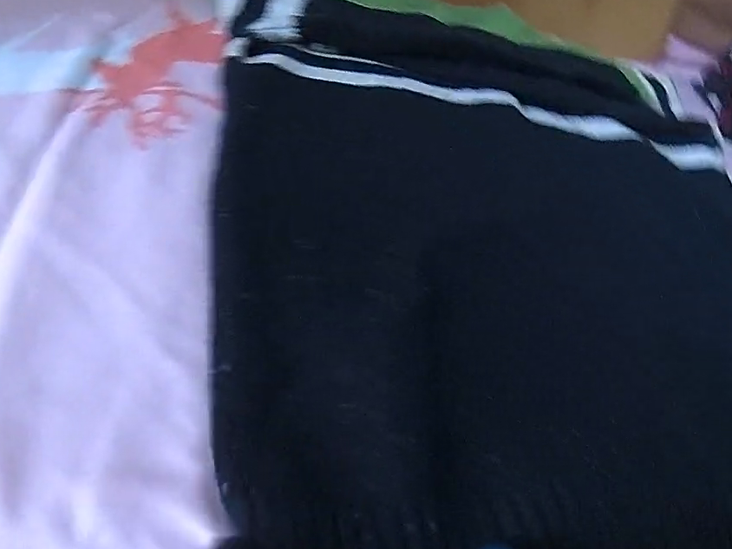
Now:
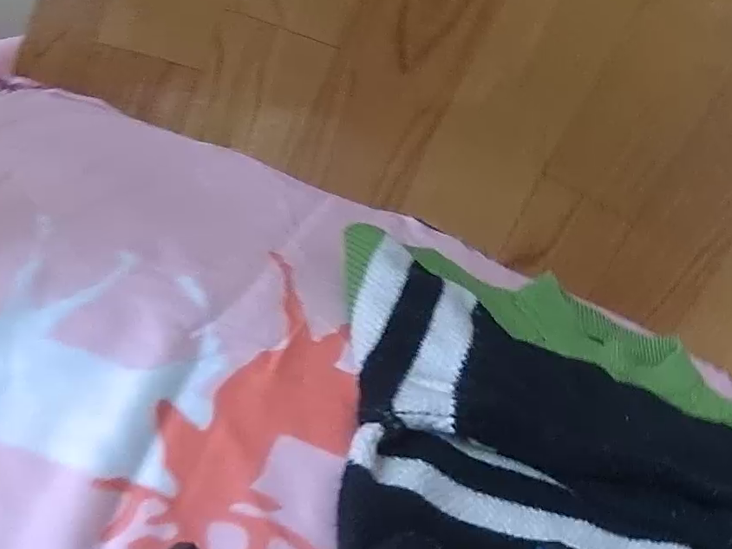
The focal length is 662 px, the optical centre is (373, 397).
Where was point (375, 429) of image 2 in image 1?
[241, 41]
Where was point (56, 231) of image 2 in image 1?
[0, 16]
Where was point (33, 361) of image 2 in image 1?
[7, 61]
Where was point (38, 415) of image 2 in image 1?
[17, 78]
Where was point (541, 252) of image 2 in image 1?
out of view
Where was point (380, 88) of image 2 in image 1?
out of view
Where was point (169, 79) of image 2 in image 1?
out of view
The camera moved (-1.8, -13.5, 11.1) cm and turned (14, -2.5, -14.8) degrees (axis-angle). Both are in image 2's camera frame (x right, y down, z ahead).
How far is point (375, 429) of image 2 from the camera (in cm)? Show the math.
Same point in image 1: (241, 41)
Lens distortion: too large to triangulate
Depth ≈ 25.3 cm
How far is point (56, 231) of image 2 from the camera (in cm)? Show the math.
Same point in image 1: (0, 16)
Lens distortion: too large to triangulate
Depth ≈ 27.5 cm
